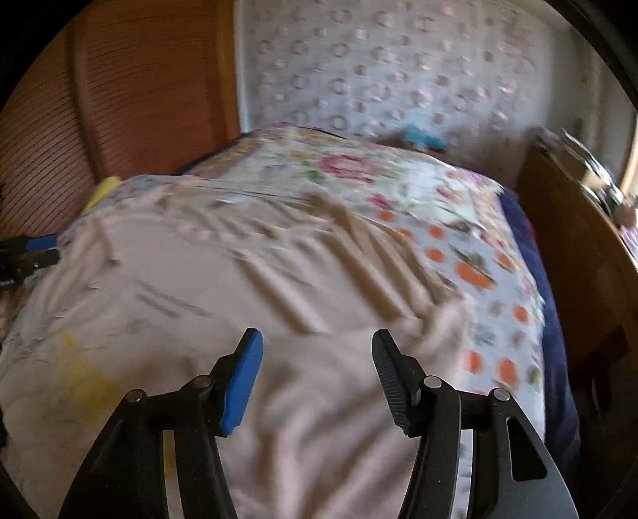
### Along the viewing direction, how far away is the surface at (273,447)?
10.0 centimetres

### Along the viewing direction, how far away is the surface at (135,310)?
15.1 centimetres

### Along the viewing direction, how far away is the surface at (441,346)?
13.6 centimetres

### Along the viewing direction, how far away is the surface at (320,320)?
15.2 centimetres

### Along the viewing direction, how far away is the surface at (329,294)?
16.7 centimetres

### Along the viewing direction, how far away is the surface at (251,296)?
16.6 centimetres

